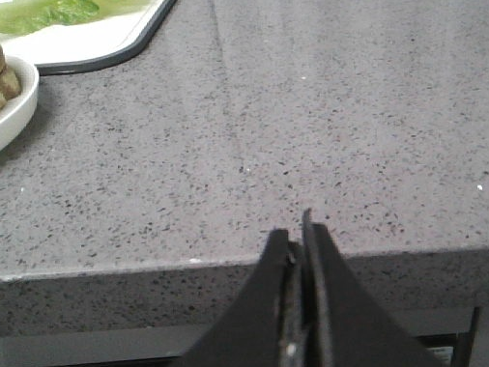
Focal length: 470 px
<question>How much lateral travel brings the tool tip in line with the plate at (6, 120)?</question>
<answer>Close to 16.5 centimeters left.</answer>
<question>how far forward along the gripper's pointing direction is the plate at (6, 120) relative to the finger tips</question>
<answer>15.7 centimeters.</answer>
